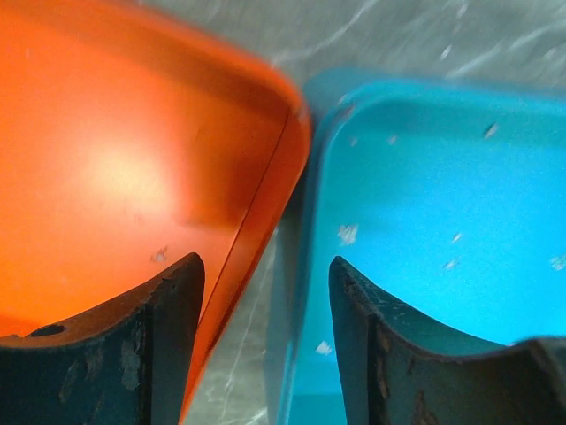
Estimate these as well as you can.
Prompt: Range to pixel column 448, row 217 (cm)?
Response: 18.7

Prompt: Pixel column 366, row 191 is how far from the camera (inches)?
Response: 7.0

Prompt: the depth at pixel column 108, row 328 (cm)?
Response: 7.6

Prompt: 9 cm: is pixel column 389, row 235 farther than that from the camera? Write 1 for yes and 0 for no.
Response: 1

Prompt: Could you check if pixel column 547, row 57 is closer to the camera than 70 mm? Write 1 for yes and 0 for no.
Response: 0

